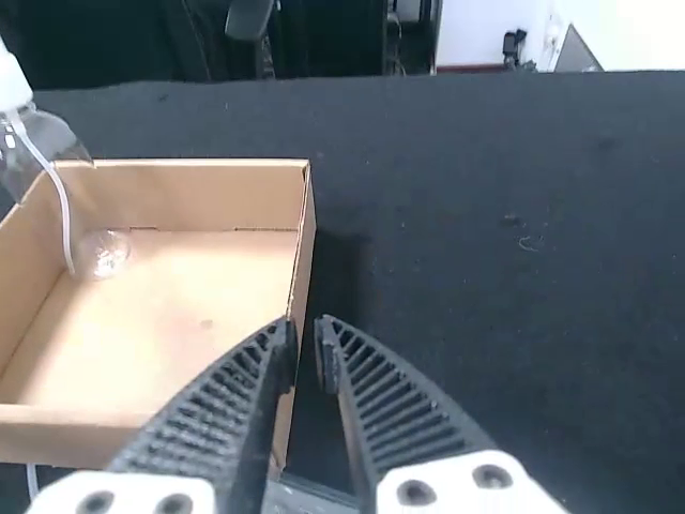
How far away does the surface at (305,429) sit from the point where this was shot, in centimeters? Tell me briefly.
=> Relative to the camera, the surface at (305,429) sits at a depth of 21.1cm.
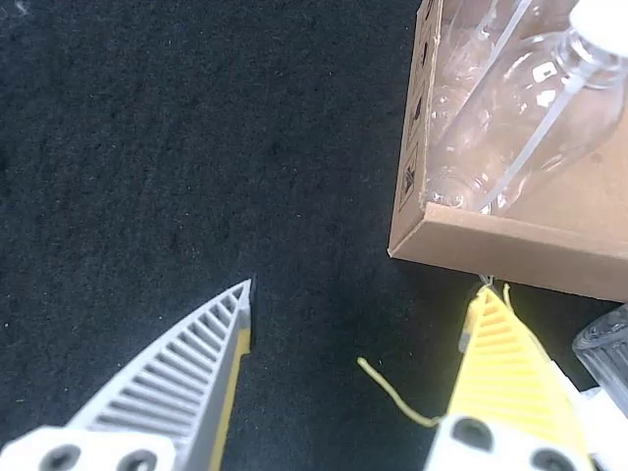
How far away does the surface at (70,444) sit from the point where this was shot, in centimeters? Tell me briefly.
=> Relative to the camera, the surface at (70,444) sits at a depth of 6.9cm.
